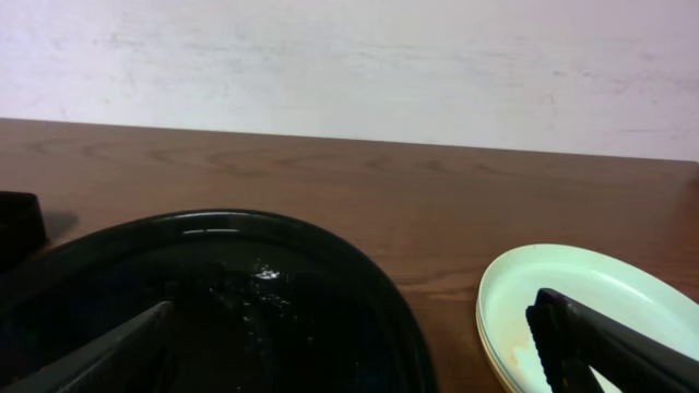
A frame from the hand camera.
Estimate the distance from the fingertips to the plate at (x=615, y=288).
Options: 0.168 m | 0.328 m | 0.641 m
0.328 m
